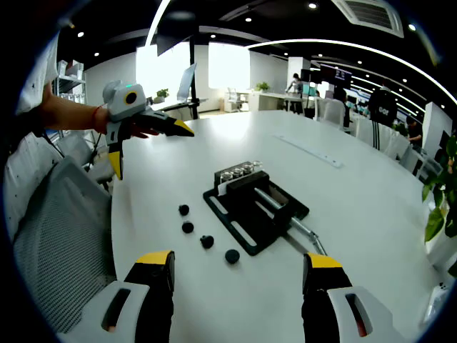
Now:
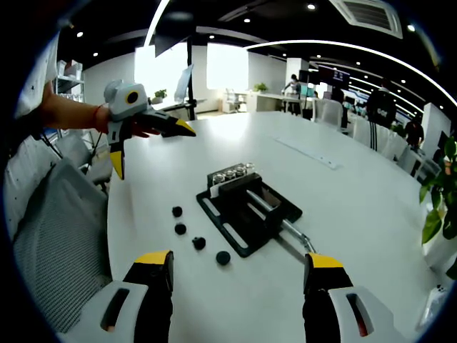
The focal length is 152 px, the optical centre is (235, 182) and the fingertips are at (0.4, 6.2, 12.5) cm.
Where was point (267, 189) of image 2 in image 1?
[274, 187]
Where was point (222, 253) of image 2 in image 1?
[231, 252]
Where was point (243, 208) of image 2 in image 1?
[251, 206]
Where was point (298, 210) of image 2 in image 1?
[305, 208]
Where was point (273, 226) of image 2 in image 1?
[282, 224]
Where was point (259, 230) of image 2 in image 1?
[268, 228]
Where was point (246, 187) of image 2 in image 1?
[254, 185]
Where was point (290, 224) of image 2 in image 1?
[298, 222]
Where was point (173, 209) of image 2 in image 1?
[180, 207]
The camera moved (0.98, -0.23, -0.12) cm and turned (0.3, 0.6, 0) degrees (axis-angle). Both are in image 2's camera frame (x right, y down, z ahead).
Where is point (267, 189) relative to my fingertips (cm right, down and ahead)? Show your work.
Same point in image 1: (274, 187)
Lens distortion: small
Corrected for the turn = (274, 187) rotated by (-0.3, -0.6, 0) degrees = (272, 188)
Disparity in x = 272 − 267 = 5 px, too small to triangulate
Depth by eye ≈ 30.1 cm
Right of the camera ≈ 6.5 cm
Down from the camera ≈ 1.4 cm
From the fingertips = (right, down, depth) − fingertips = (6.5, 1.4, 30.1) − (0.4, 6.2, 12.5) = (6.1, -4.8, 17.6) cm
If I closed now, would that point be between the fingertips? no
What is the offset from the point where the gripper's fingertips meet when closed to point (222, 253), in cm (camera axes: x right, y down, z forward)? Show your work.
Same point in image 1: (231, 252)
Lens distortion: small
Corrected for the turn = (231, 252) rotated by (-0.3, -0.6, 0) degrees = (229, 253)
Disparity in x = 229 − 222 = 7 px, too small to triangulate
Depth by eye ≈ 18.2 cm
Right of the camera ≈ -1.7 cm
Down from the camera ≈ 9.3 cm
From the fingertips = (right, down, depth) − fingertips = (-1.7, 9.3, 18.2) − (0.4, 6.2, 12.5) = (-2.1, 3.1, 5.7) cm
If I closed now, would that point be between the fingertips? no
